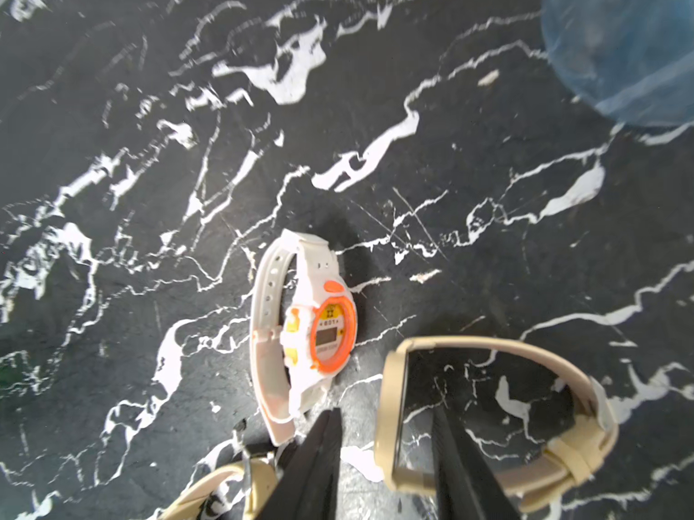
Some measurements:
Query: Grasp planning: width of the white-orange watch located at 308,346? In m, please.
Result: 0.041 m.
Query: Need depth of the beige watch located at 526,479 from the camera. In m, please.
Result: 0.094 m.
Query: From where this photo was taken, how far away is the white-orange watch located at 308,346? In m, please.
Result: 0.098 m.
